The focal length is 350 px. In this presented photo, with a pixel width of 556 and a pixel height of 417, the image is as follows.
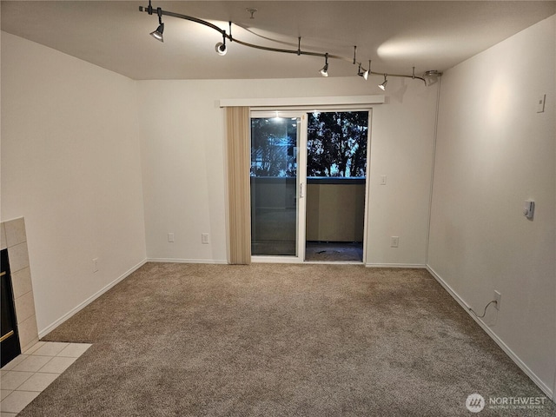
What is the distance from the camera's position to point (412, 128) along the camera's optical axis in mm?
3977

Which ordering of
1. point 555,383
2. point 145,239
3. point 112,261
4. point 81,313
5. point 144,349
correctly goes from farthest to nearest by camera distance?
point 145,239
point 112,261
point 81,313
point 144,349
point 555,383

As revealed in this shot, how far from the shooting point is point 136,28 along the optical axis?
228 cm

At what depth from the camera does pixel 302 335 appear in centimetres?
272

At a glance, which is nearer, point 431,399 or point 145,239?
point 431,399

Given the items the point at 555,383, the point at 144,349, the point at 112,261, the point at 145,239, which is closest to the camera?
the point at 555,383

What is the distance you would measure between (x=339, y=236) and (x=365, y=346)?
283cm

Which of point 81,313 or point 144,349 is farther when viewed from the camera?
point 81,313

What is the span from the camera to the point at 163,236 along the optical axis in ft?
14.5

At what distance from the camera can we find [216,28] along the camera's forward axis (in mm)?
2125

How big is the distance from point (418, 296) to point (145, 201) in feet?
11.0

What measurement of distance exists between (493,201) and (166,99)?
3.56 metres

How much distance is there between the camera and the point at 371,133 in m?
4.05

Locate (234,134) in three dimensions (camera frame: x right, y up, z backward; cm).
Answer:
(-51, 89, -413)

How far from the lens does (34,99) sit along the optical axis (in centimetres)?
256

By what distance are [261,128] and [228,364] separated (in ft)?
9.15

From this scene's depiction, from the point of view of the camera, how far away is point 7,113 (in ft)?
7.66

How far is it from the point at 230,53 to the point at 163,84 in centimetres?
153

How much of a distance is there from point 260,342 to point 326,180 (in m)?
3.07

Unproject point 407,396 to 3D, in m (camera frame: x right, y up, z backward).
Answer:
(0.77, -1.11, -2.04)

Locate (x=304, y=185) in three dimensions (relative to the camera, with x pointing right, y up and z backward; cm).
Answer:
(33, 29, -429)

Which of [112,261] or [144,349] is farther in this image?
[112,261]

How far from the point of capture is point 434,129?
13.0 feet
